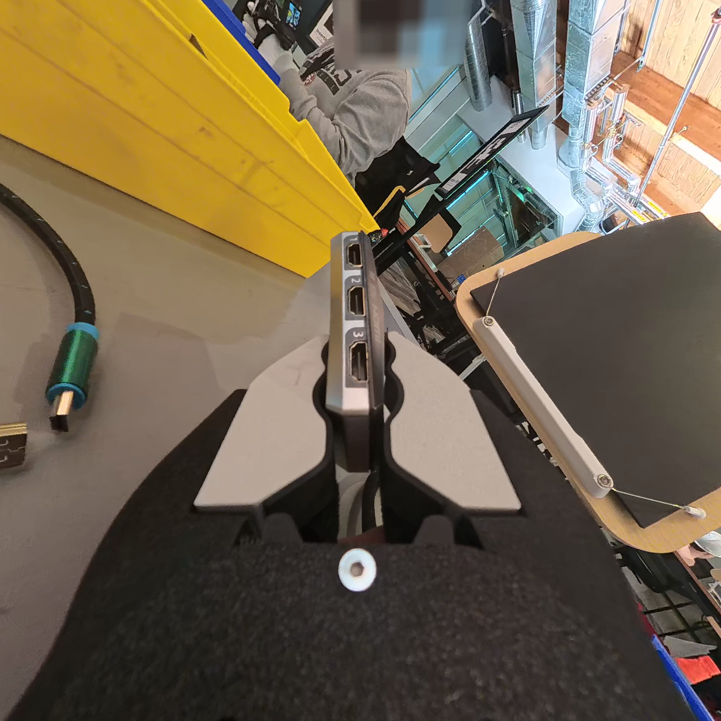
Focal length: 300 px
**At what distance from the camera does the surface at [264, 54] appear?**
Depth: 837 mm.

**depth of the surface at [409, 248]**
Looks like 2705 mm.

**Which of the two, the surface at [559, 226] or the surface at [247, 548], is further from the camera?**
The surface at [559, 226] is farther.

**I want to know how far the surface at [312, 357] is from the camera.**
Around 108 mm.

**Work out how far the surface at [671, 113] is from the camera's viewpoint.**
Around 3053 mm.

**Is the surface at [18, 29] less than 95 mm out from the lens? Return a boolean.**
False

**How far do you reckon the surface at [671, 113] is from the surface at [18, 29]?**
Roughly 4983 mm.

